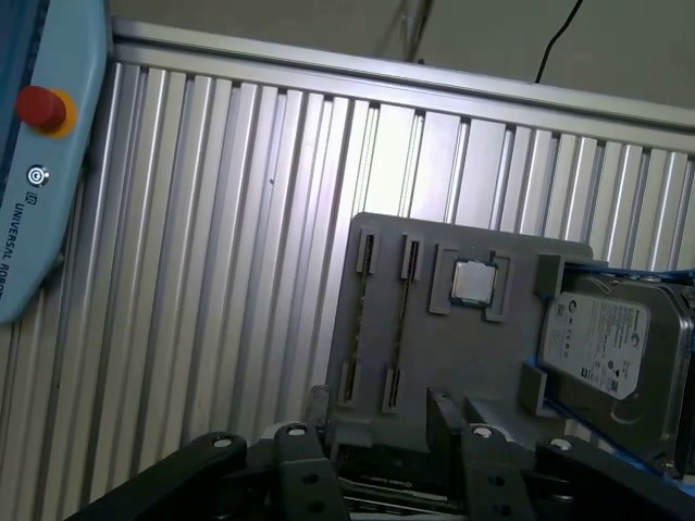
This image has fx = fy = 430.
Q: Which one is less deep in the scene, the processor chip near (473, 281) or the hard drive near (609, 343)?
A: the hard drive
